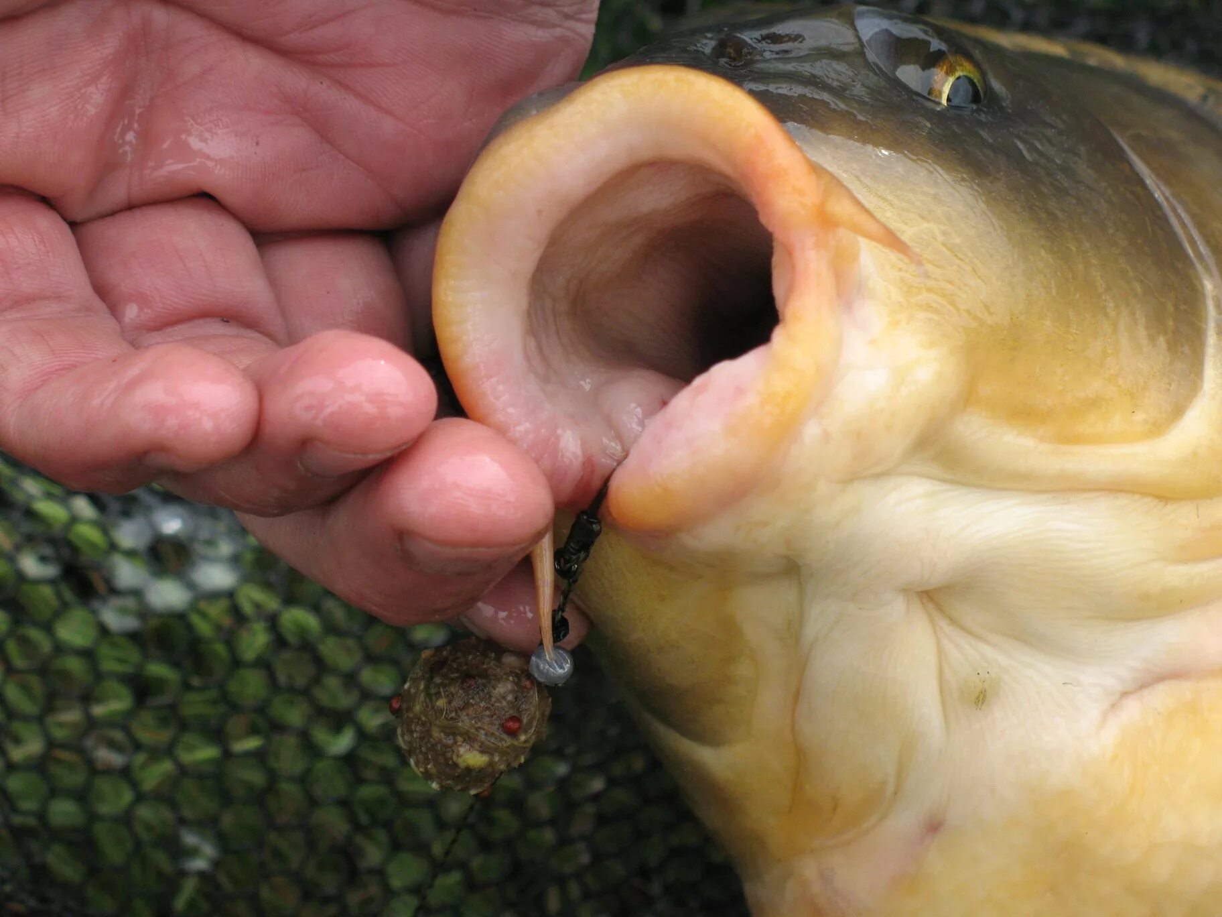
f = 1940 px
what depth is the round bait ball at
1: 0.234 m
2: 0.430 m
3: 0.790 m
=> 1
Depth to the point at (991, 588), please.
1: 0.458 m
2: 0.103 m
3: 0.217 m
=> 3
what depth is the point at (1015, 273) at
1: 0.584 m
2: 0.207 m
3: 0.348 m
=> 2
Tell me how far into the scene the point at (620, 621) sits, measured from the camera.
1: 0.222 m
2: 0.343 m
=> 1
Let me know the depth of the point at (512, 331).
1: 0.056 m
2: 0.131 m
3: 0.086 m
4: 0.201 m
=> 4
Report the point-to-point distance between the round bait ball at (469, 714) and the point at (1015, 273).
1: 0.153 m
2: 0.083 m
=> 2
